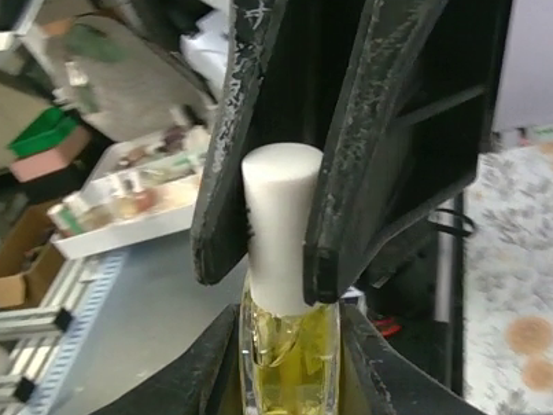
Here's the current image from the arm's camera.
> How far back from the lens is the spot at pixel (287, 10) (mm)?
126 millimeters
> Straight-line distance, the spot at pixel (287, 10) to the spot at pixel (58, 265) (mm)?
2185 millimeters
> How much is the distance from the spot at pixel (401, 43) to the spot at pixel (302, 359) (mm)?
64 millimeters
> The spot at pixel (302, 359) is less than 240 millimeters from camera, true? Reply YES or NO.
YES
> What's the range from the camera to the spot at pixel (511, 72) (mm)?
722 millimeters
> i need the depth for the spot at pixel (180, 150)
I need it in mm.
961 millimeters
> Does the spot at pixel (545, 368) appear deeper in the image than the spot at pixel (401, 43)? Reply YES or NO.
YES
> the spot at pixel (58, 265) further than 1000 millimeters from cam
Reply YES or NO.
YES
